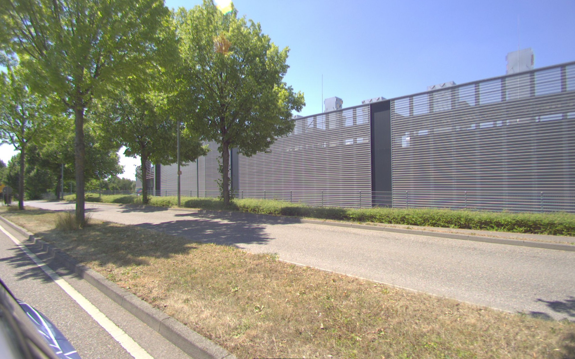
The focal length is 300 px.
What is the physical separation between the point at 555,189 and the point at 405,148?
25.6 feet

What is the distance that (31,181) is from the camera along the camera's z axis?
1966 inches

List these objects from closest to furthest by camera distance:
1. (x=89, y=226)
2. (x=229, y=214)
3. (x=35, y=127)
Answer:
1. (x=89, y=226)
2. (x=229, y=214)
3. (x=35, y=127)

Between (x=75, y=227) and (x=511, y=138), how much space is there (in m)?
20.2

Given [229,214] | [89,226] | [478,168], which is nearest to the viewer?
[89,226]

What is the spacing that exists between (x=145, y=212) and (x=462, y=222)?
14146mm

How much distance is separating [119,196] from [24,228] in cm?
2940

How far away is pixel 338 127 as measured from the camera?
23581mm

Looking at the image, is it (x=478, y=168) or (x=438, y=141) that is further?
(x=438, y=141)

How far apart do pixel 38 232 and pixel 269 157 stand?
21.6 metres

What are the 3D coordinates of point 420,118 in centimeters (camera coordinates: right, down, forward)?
(892, -378, 1937)

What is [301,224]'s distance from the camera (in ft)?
31.2

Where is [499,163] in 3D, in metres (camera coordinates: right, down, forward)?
(12.00, -0.81, 16.52)

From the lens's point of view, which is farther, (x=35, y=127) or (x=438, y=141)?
(x=35, y=127)

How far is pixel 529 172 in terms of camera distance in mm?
15666

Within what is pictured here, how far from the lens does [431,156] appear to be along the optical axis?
61.9 feet

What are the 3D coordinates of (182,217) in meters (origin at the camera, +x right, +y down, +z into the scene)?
(-4.14, 1.55, 12.37)

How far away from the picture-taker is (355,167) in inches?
887

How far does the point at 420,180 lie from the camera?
19308 millimetres

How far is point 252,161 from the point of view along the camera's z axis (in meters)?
30.5

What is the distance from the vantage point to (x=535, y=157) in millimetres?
15494

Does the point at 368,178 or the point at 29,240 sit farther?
the point at 368,178

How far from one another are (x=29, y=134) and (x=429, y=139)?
82.1 feet
